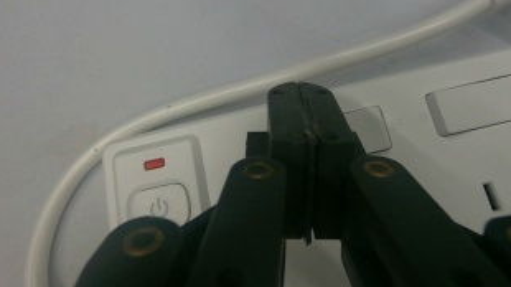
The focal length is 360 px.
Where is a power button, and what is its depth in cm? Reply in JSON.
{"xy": [160, 202], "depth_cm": 11.1}
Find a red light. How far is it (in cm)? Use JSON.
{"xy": [157, 162], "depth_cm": 11.5}
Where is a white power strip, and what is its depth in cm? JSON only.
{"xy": [493, 122], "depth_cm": 10.7}
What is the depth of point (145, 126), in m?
0.139
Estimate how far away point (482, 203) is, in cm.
10.2
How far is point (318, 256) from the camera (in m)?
0.103
